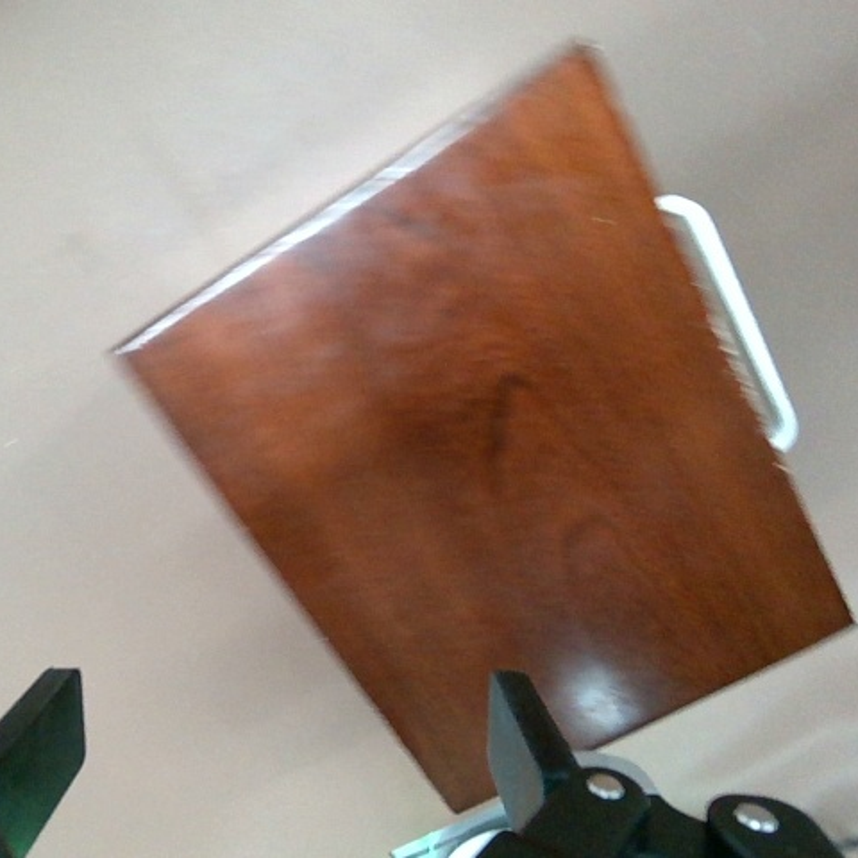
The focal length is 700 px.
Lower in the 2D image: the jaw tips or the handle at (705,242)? The jaw tips
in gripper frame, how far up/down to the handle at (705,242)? Up by 149 mm
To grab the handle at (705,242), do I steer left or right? Right
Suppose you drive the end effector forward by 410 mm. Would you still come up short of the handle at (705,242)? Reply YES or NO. NO
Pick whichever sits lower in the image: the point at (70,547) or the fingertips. The fingertips
